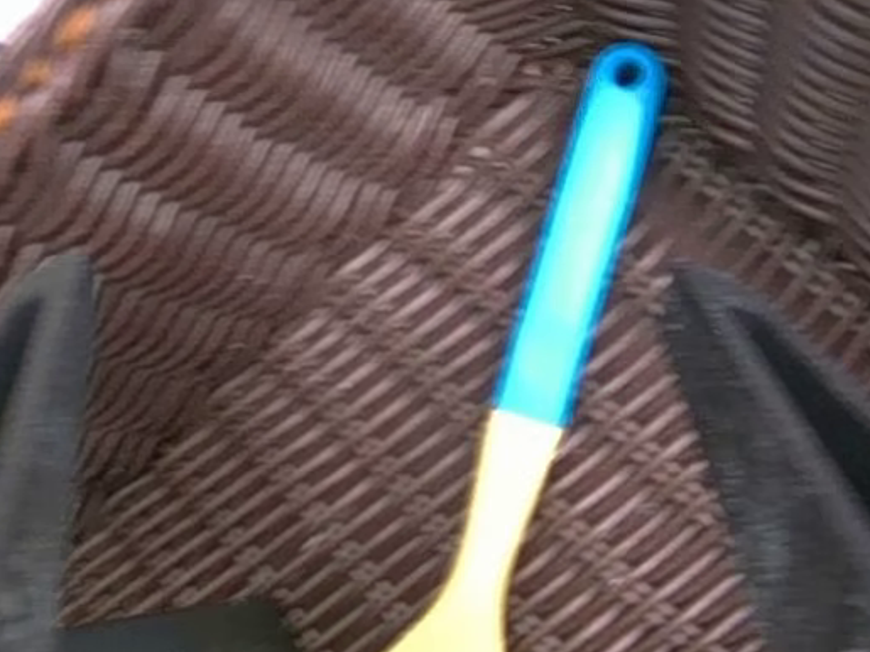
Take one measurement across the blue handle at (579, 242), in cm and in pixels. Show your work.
Physical size ≈ 7.8 cm
Edges: (529, 415), (638, 46)
Size in the image = sqrt((638 - 529)^2 + (415 - 46)^2) = 385 px
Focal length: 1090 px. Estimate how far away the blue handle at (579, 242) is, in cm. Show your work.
Depth = focal length * physical size / size in the image = 1090 * 7.8 / 385 = 22.1 cm
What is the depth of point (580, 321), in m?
0.22
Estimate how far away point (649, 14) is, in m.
0.21
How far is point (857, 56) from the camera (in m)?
0.16
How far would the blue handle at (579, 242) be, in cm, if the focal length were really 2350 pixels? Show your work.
Depth = focal length * physical size / size in the image = 2350 * 7.8 / 385 = 47.6 cm
